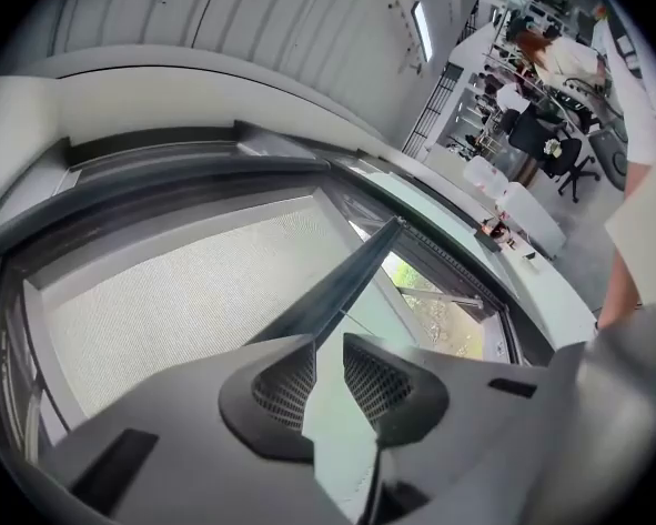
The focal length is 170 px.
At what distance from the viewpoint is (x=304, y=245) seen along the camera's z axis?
0.47m

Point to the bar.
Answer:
(347, 279)

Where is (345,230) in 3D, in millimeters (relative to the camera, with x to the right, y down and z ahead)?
(63, -115, 584)

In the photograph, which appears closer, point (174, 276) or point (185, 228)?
point (174, 276)

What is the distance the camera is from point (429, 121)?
345.6 cm

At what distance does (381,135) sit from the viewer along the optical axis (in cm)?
250.4

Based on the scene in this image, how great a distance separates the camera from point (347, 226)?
578 mm

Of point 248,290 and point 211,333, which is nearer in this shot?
point 211,333

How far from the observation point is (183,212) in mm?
255

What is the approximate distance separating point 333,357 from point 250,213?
0.41 meters

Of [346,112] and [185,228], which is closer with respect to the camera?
[185,228]

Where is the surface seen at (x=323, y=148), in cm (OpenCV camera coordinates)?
(-4.5, -112.7, 144.4)

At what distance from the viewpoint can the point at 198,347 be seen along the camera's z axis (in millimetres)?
223

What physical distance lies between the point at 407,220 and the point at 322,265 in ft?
0.98

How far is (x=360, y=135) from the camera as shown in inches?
71.91

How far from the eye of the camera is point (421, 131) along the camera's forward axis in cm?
366.7

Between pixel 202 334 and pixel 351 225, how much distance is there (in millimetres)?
519

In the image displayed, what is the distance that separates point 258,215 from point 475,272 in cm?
66.0
